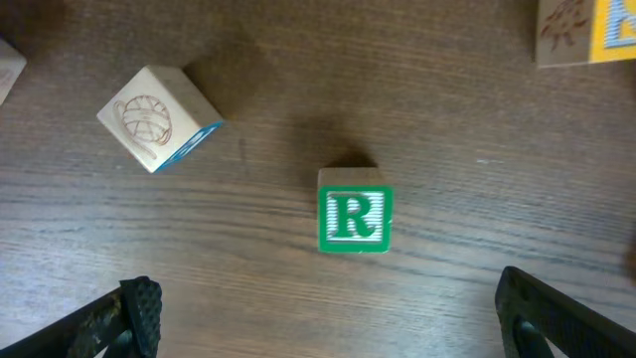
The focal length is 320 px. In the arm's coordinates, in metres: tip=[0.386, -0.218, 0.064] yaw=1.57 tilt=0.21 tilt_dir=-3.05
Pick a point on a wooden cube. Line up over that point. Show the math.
Wooden cube: at (160, 115)
Where the gripper would land: (318, 236)
Error right in the picture ~ -0.061 m
Error up in the picture ~ 0.049 m
Picture right, in the arm's axes = (cos(yaw), sin(yaw)) = (cos(1.57), sin(1.57)) = (0.001, 1.000)
Picture up, in the arm's axes = (-sin(yaw), cos(yaw)) = (-1.000, 0.001)
Move = error right * picture right + error up * picture up = -0.061 * (0.001, 1.000) + 0.049 * (-1.000, 0.001) = (-0.049, -0.061) m
Goal = tip + move = (0.386, -0.218) + (-0.049, -0.061) = (0.337, -0.279) m
Length of the move = sqrt((-0.049)**2 + (-0.061)**2) = 0.078 m
Lined up to begin with (within 0.02 m)? 0.078 >= 0.02, so no
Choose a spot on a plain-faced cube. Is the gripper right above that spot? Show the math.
Plain-faced cube: at (18, 63)
Where the gripper would land: (318, 236)
Error right in the picture ~ -0.138 m
Error up in the picture ~ 0.071 m
Picture right, in the arm's axes = (cos(yaw), sin(yaw)) = (cos(1.57), sin(1.57)) = (0.001, 1.000)
Picture up, in the arm's axes = (-sin(yaw), cos(yaw)) = (-1.000, 0.001)
Move = error right * picture right + error up * picture up = -0.138 * (0.001, 1.000) + 0.071 * (-1.000, 0.001) = (-0.071, -0.138) m
Goal = tip + move = (0.386, -0.218) + (-0.071, -0.138) = (0.315, -0.356) m
Length of the move = sqrt((-0.071)**2 + (-0.138)**2) = 0.155 m
Lined up (within 0.02 m)? 0.155 >= 0.02, so no
